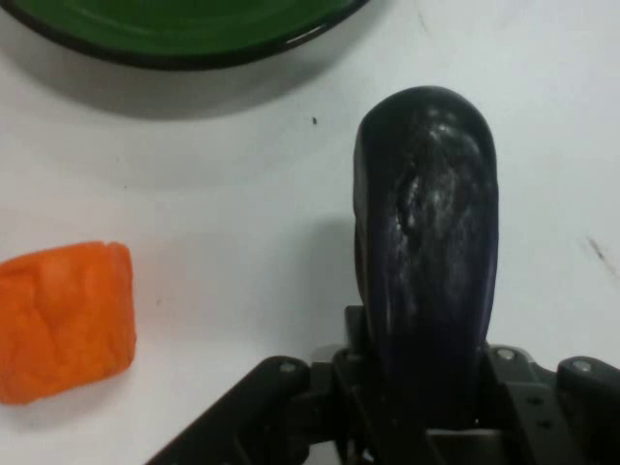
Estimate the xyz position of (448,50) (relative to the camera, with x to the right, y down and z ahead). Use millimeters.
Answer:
(55, -73, 238)

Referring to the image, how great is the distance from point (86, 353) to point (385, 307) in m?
0.117

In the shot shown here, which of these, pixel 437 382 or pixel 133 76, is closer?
pixel 437 382

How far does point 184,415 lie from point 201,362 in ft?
0.068

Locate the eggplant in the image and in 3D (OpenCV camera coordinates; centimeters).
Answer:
(426, 252), at (2.6, 0.5, 13.1)

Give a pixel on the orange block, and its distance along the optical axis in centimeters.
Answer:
[63,321], 19.7 centimeters

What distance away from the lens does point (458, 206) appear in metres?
0.130

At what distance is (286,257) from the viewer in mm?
233

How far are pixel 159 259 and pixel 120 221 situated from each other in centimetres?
2.2

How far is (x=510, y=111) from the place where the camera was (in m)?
0.234

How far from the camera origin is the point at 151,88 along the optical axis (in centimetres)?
24.0

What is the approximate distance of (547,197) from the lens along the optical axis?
230 millimetres

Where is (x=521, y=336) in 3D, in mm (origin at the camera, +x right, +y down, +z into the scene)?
(81, 40, 226)

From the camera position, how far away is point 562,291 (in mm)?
227

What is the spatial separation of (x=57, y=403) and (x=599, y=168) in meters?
0.230

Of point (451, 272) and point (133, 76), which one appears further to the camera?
point (133, 76)

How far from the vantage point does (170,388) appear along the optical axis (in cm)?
23.0

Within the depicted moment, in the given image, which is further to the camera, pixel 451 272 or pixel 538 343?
pixel 538 343

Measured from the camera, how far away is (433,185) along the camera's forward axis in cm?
13.0
